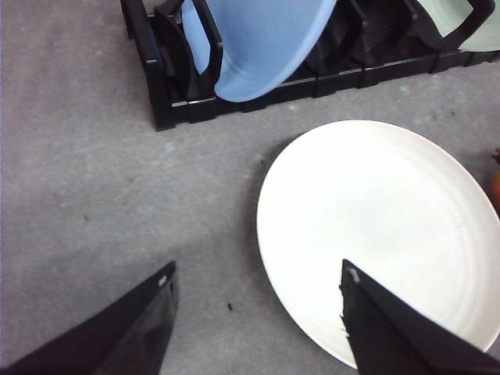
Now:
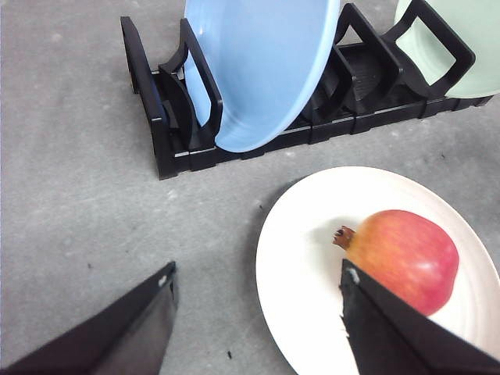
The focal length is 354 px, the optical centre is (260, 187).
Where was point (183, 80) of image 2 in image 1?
[180, 24]
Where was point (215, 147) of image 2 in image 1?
[214, 97]
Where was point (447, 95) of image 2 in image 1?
[461, 48]
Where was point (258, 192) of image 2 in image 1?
[260, 146]
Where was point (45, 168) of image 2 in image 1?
[36, 116]
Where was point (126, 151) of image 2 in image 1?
[120, 100]
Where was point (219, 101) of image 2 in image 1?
[219, 43]
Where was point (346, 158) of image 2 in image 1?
[352, 113]
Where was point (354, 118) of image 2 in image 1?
[362, 70]
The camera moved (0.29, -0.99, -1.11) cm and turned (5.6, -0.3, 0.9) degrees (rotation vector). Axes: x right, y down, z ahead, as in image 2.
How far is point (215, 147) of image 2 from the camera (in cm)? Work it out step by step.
In image 1: (214, 97)
Lens distortion: small
With the camera's turn undone = (214, 97) rotated by (-5.6, 0.3, -0.9) degrees = (216, 134)
Shift in y = 134 - 147 = -13 px
Pixels from centre = 134 - 187 = -53 px
Depth = (focal length * move down - pixels from centre * move ahead) / shift = (354 * (-0.99) - (-53) * (-1.11)) / (-13) = (-350.46 - 58.83) / (-13) = -409.29 / (-13) = 31.5 cm
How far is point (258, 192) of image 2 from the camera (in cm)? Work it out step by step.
In image 1: (260, 146)
Lens distortion: small
With the camera's turn undone = (260, 146) rotated by (-5.6, 0.3, -0.9) degrees = (261, 181)
Shift in y = 181 - 192 = -11 px
Pixels from centre = 181 - 187 = -6 px
Depth = (focal length * move down - pixels from centre * move ahead) / shift = (354 * (-0.99) - (-6) * (-1.11)) / (-11) = (-350.46 - 6.66) / (-11) = -357.12 / (-11) = 32.5 cm
